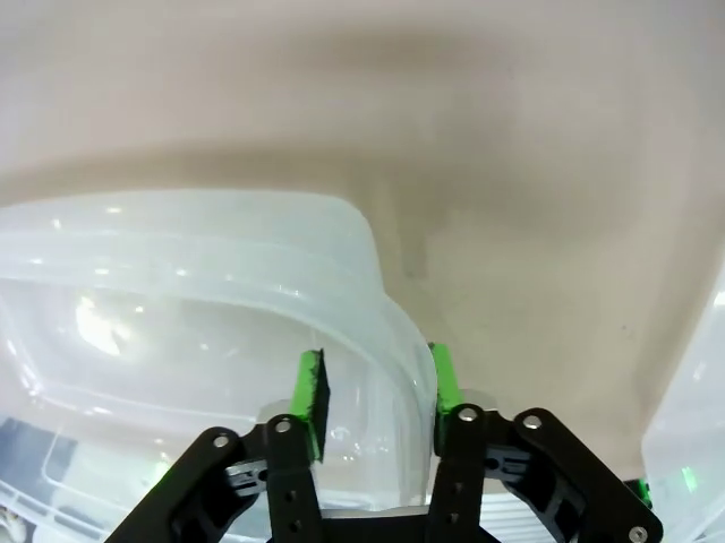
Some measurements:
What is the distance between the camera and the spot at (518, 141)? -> 15cm
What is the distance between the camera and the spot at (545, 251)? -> 17cm
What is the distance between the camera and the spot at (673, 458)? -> 24cm
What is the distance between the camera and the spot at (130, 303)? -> 19cm
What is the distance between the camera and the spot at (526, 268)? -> 17cm
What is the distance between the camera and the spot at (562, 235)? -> 16cm
